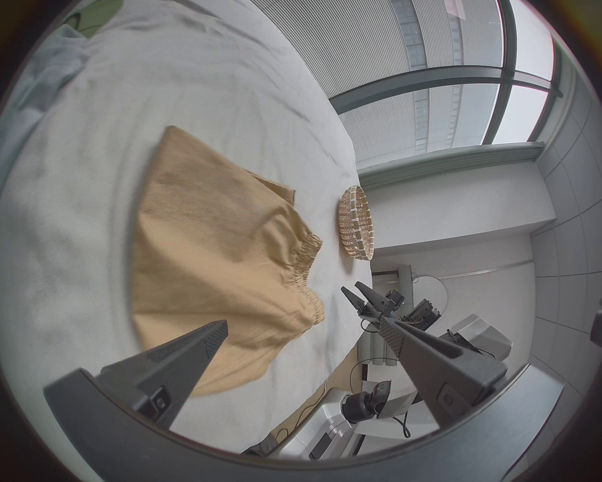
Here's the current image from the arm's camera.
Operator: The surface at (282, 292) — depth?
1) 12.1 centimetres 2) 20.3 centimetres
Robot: 2
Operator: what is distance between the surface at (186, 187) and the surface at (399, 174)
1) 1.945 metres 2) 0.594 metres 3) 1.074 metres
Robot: 1
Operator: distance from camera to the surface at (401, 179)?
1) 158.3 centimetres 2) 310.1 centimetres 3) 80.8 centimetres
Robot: 1
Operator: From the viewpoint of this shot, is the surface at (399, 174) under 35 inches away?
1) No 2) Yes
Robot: 1
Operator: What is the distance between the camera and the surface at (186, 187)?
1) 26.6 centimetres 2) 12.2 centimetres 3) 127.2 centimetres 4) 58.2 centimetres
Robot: 2
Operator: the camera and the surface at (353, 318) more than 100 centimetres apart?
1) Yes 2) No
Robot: 2
